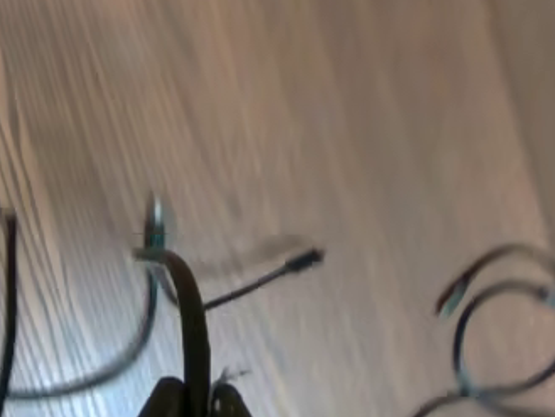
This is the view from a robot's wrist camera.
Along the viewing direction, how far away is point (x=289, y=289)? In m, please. 0.39 meters.
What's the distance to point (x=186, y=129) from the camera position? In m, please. 0.37 meters.
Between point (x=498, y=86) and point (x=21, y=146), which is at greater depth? Point (x=498, y=86).
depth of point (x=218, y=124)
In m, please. 0.38 meters.
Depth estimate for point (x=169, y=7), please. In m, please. 0.37 meters.
